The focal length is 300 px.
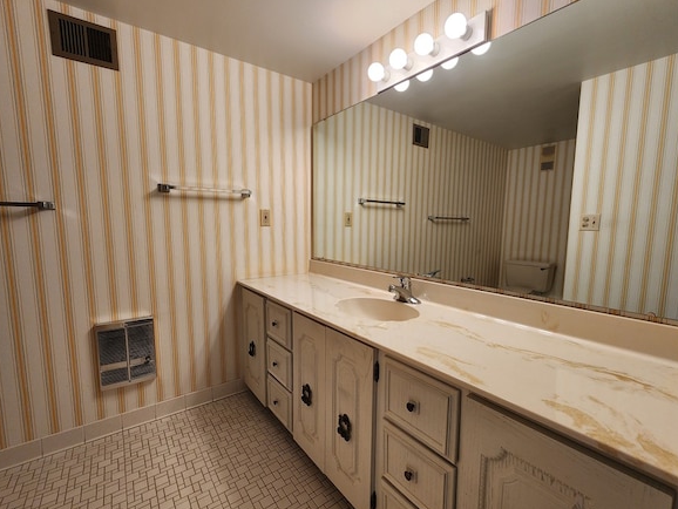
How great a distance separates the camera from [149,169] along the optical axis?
1.58 m

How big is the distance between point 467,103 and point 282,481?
1.78 metres

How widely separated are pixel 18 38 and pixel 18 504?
182 centimetres

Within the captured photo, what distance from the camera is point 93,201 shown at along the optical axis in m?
1.48

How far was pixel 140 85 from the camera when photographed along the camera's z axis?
154 centimetres

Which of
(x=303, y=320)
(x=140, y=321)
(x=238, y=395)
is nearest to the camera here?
(x=303, y=320)

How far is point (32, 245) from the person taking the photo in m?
1.37

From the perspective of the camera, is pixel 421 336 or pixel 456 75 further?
pixel 456 75

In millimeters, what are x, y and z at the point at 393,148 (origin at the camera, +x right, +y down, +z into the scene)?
(299, -569, 1627)

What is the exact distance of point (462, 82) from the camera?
4.13 feet

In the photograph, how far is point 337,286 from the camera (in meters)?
1.69

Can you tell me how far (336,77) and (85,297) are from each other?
1758 mm

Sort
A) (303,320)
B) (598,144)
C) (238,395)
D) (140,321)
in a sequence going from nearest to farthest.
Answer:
1. (598,144)
2. (303,320)
3. (140,321)
4. (238,395)

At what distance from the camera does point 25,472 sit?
1.36 m

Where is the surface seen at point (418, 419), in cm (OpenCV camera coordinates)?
(21, 43, 78)

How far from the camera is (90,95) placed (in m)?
1.44

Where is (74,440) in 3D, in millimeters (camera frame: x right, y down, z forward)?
(-1261, 893, 1496)

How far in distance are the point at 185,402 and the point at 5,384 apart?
2.46 feet

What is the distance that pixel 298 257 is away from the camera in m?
2.10

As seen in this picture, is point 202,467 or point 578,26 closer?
point 578,26

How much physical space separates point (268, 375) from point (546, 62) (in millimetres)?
1760

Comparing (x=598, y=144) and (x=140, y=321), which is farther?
(x=140, y=321)

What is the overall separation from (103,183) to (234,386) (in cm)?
132
